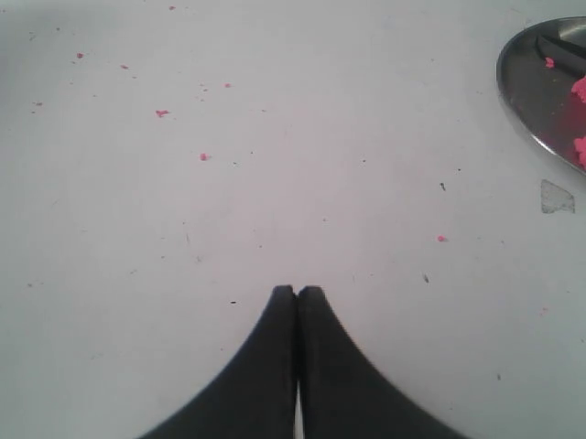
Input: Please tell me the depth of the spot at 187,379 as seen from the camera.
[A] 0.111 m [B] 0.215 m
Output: B
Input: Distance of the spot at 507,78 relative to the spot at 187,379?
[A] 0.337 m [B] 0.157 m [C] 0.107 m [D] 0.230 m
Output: A
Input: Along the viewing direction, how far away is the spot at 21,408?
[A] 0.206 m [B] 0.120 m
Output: A
